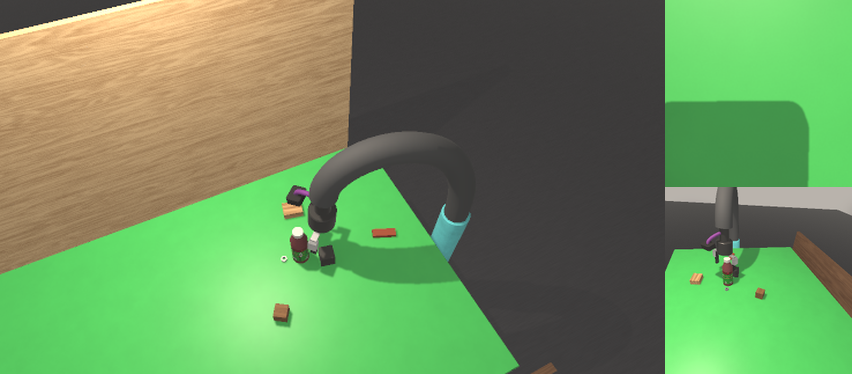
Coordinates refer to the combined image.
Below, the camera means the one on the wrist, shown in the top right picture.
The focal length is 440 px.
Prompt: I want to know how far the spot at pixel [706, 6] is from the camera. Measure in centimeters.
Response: 17.8 centimeters

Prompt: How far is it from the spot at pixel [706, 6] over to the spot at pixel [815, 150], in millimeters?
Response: 75 millimeters

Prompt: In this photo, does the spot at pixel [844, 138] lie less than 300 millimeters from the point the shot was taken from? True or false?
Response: True

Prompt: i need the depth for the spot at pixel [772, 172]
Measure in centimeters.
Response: 19.2 centimeters

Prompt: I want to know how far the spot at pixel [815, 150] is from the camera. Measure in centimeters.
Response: 19.1 centimeters

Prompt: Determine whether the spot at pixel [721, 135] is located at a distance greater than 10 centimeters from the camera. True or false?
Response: True

